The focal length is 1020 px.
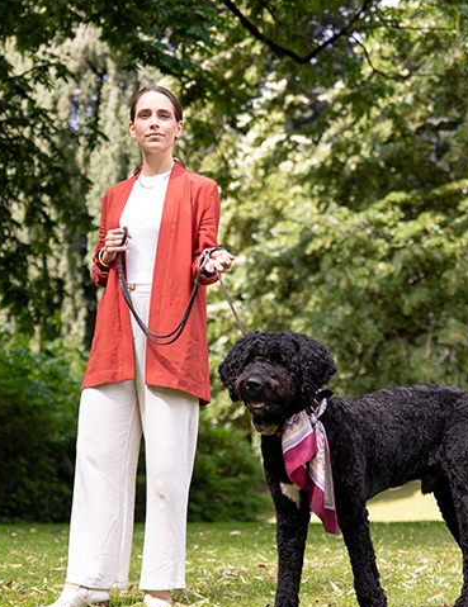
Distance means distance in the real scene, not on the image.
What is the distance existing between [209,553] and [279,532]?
3.56 metres

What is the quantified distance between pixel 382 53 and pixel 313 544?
7.75m

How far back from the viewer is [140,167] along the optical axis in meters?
5.24

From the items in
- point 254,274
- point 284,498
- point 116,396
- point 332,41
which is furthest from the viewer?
point 254,274

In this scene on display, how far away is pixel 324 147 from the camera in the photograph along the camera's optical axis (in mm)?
14400

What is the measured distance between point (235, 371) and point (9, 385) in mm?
8605

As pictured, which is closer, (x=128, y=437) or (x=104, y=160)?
(x=128, y=437)

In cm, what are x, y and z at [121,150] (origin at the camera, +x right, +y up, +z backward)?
(-174, 237, -1564)

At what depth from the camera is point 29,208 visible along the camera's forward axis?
36.4ft

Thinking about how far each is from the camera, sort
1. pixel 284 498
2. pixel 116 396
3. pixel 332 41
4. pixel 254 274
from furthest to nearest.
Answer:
pixel 254 274
pixel 332 41
pixel 116 396
pixel 284 498

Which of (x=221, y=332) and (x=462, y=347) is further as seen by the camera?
(x=221, y=332)

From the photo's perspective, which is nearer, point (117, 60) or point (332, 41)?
point (332, 41)

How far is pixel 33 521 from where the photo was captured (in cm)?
1241

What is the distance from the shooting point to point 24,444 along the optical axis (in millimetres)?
12481

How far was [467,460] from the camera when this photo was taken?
439 cm

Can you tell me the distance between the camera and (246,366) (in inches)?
154

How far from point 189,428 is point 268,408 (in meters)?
1.17

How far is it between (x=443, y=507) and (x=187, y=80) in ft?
19.1

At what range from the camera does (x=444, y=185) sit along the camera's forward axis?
1329 cm

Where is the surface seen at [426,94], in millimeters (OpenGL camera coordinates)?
(2554, 2773, -13428)

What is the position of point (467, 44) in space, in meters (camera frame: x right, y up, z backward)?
(2.39, 2.65, -10.37)

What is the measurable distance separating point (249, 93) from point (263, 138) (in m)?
3.72

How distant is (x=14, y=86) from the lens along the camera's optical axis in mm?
10895
